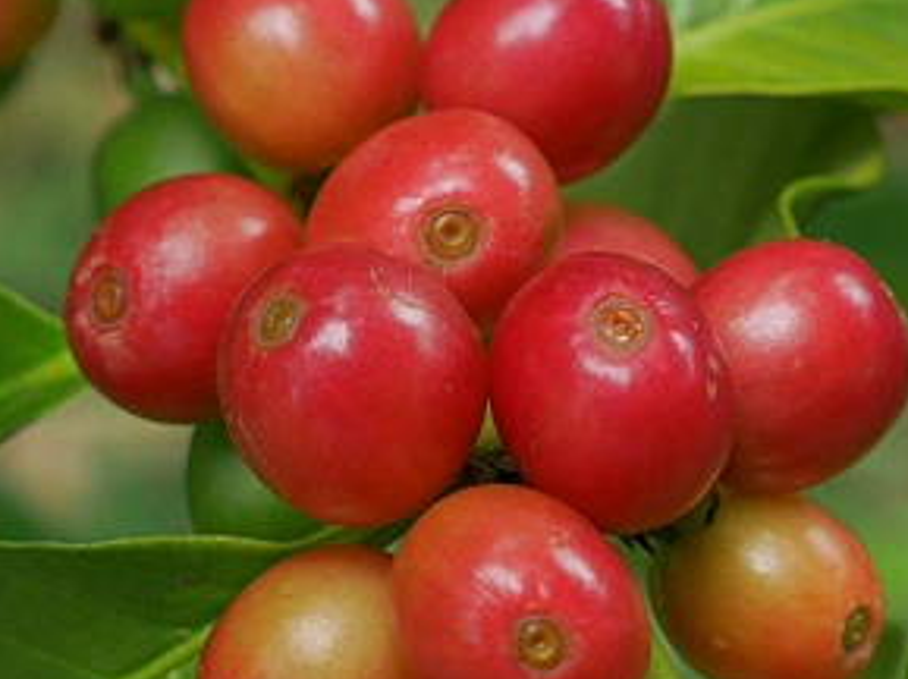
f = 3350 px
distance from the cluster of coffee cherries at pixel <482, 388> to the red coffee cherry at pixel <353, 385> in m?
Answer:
About 0.009m
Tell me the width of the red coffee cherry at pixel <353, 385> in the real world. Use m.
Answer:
About 0.014m
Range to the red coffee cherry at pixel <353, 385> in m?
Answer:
About 0.170m
